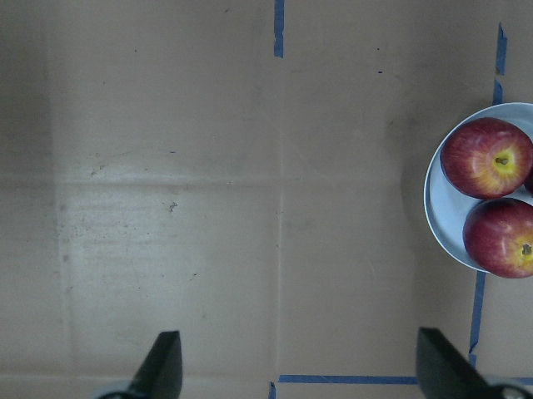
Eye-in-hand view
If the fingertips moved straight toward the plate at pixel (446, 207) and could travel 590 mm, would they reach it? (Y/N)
Y
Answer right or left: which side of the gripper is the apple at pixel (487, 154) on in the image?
Right
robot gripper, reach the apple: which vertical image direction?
Up
